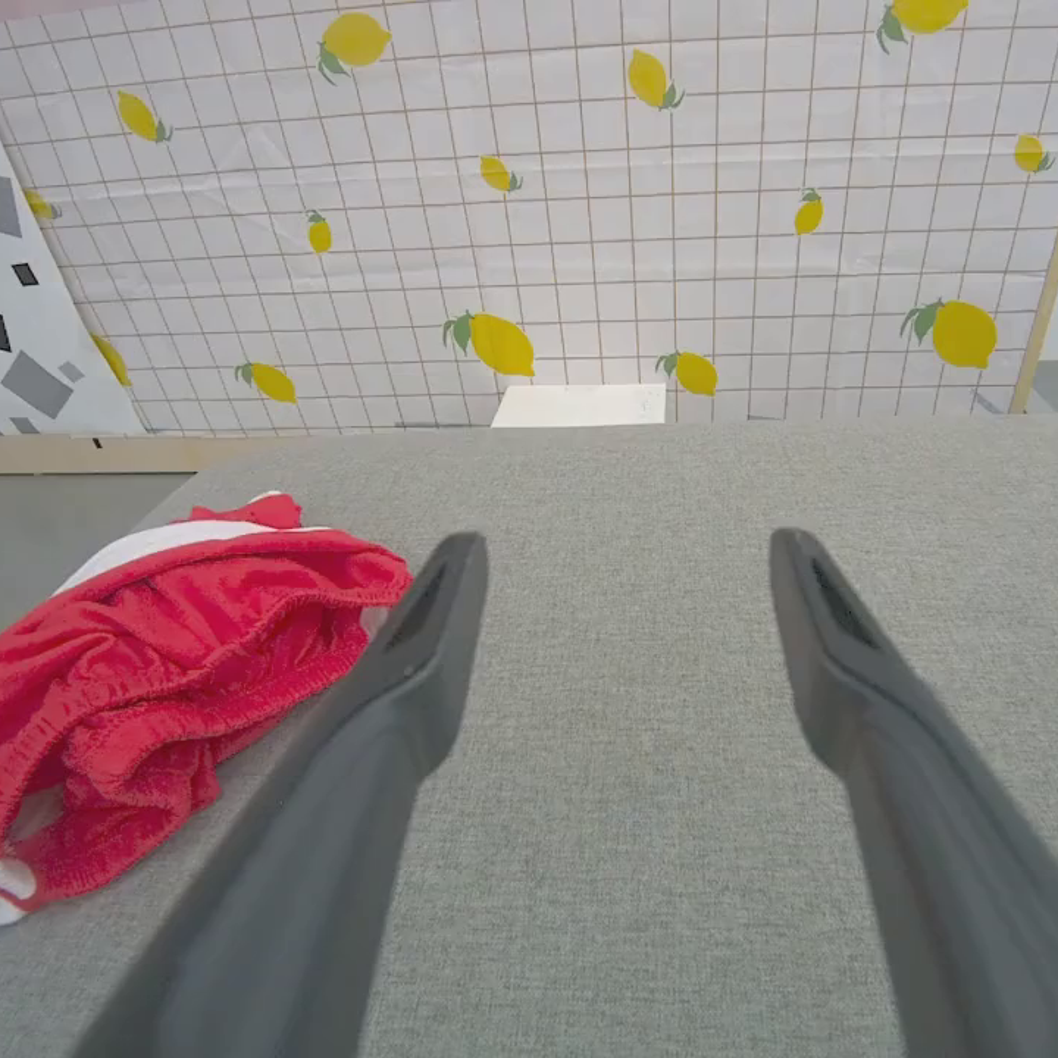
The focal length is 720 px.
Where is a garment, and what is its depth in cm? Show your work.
Pixel: (202, 626)
Edge pixels: (51, 597), (207, 804)
Apparent size = sqrt((207 - 51)**2 + (804 - 597)**2) = 259 px
Real size ~ 9.1 cm
Distance from the camera = focal length * real size / apparent size = 720 * 9.1 / 259 = 25.3 cm
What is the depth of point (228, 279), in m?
0.940
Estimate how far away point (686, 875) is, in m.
0.223
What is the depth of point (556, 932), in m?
0.214
